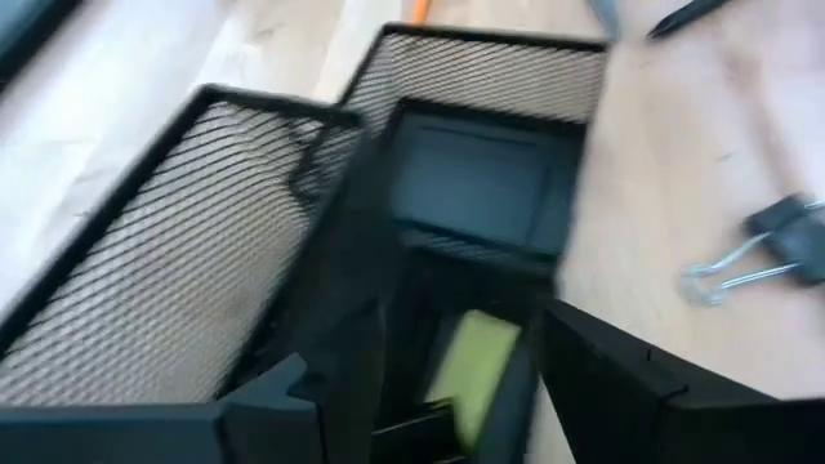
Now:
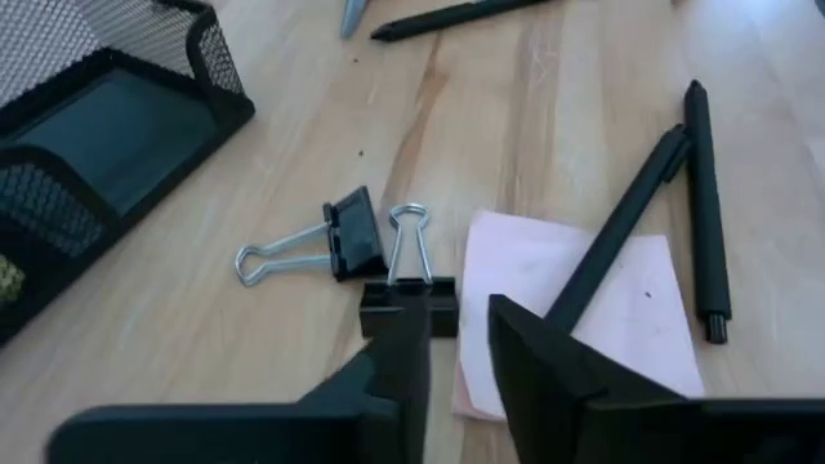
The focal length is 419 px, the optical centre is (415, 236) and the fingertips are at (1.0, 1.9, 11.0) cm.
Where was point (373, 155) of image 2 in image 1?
[735, 157]
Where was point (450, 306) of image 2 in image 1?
out of view
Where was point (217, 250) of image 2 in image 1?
[654, 277]
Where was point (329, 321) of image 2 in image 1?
[816, 326]
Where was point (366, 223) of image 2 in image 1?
[817, 228]
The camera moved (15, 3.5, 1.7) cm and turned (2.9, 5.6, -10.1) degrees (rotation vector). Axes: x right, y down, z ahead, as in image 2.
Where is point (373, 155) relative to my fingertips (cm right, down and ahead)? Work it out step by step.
In image 1: (735, 157)
Lens distortion: small
Corrected for the turn = (735, 157) rotated by (-2.9, -5.6, 10.1) degrees = (680, 233)
Shift in x = 680 - 373 = 307 px
Pixels from centre = 680 - 415 = 265 px
Depth = (focal length * move right - pixels from centre * move ahead) / shift = (419 * 15 - 265 * 1.7) / 307 = (6285 - 450.5) / 307 = 5834.5 / 307 = 19.0 cm
Right of the camera = (x - centre x) * depth / focal length = (373 - 415) * 19.0 / 419 = -1.9 cm
Down from the camera = (y - centre y) * depth / focal length = (155 - 236) * 19.0 / 419 = -3.7 cm
From the fingertips = (right, down, depth) - fingertips = (-1.9, -3.7, 19.0) - (1.0, 1.9, 11.0) = (-2.9, -5.6, 8.0) cm
Would the fingertips close on that exact spot? no
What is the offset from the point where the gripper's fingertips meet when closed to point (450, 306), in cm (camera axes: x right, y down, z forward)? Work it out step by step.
In image 1: out of view, so can't triangulate
Depth: about 13.6 cm
Right of the camera = (x - centre x) * depth / focal length = (450 - 415) * 13.6 / 419 = 1.1 cm
Down from the camera = (y - centre y) * depth / focal length = (306 - 236) * 13.6 / 419 = 2.3 cm
From the fingertips = (right, down, depth) - fingertips = (1.1, 2.3, 13.6) - (1.0, 1.9, 11.0) = (0.1, 0.4, 2.6) cm
Would the fingertips close on that exact spot? no
